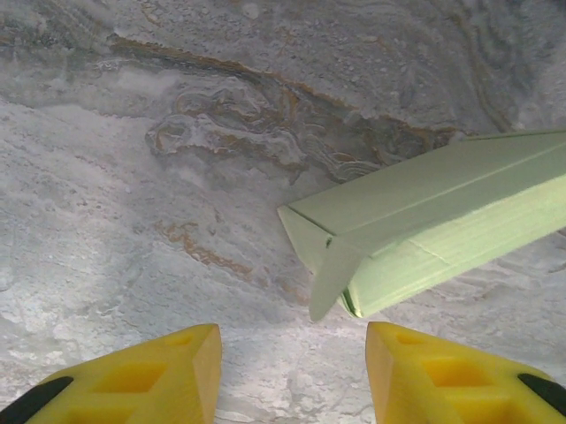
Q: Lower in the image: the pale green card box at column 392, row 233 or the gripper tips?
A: the gripper tips
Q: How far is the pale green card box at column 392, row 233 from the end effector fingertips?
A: 0.070 m
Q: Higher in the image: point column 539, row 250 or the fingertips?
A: point column 539, row 250
